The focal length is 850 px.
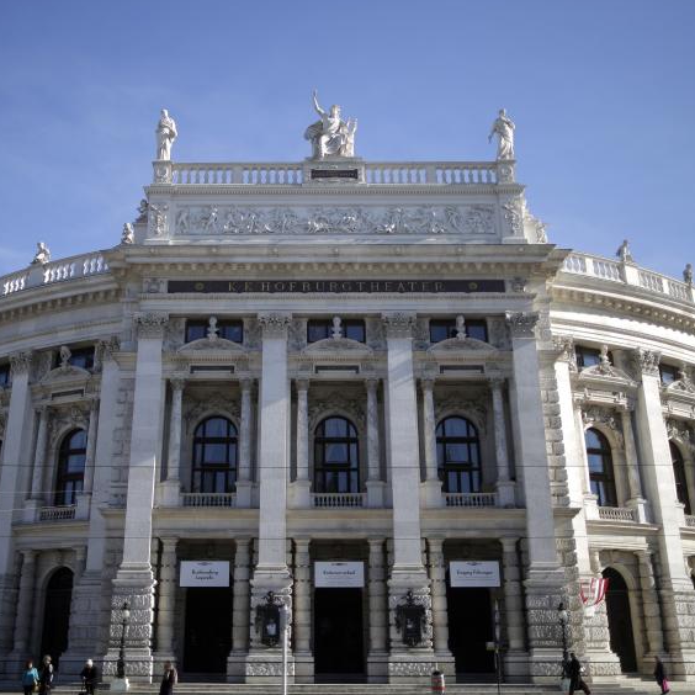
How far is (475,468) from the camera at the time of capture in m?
38.9

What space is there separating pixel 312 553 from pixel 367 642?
172 inches

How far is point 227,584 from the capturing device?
118 feet

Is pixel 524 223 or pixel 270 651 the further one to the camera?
pixel 524 223

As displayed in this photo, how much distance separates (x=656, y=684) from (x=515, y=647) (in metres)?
6.90

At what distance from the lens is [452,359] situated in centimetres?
3847

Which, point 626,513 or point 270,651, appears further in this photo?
point 626,513

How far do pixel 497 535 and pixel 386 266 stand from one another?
508 inches

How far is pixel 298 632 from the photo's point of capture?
113ft

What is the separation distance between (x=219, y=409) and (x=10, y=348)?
1296 cm

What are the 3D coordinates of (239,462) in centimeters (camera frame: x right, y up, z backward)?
(-474, -506, -3741)

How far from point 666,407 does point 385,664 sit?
2022 centimetres

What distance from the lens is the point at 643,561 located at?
39.8 m

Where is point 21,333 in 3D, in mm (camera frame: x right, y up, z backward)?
(-16963, 740, -44379)

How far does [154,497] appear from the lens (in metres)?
36.5

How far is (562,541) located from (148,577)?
1723 cm

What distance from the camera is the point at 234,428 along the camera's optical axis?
3972 cm

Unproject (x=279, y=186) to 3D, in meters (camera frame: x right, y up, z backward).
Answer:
(-3.26, 7.67, -40.57)

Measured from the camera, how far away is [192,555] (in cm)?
3737

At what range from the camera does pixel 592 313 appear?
141 ft
